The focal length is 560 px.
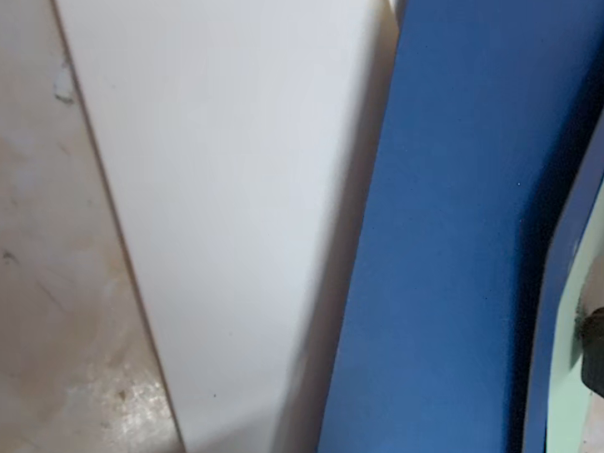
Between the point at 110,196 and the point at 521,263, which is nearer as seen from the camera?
the point at 110,196

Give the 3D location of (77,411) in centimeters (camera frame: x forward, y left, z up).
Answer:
(8.7, 3.5, -2.8)

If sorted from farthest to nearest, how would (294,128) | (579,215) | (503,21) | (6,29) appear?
(579,215) > (503,21) > (294,128) > (6,29)

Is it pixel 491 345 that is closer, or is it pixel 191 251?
pixel 191 251

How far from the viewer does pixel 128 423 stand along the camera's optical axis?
3.64 inches

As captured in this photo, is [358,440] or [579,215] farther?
[579,215]

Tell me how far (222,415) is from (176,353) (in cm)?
1.6

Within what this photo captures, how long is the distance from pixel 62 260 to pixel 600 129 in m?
0.142

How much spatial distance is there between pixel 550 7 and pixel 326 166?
72 mm

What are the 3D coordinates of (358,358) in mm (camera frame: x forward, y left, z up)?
(116, -12, -26)

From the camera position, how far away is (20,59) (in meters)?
0.078

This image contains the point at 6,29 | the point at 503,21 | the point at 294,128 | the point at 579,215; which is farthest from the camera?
the point at 579,215

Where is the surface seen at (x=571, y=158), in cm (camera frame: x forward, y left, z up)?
(15.5, -7.5, 1.7)

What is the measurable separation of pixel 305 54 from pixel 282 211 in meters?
0.026

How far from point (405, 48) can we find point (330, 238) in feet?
0.122

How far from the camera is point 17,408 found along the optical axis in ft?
0.268

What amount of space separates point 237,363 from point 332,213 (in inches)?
1.30

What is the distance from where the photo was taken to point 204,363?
9.9 centimetres

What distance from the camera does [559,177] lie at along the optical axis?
152mm

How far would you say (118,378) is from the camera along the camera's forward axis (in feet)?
0.297

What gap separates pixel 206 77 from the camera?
9.2 cm

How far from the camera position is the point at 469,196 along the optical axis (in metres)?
0.129

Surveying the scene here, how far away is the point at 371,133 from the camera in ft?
0.374
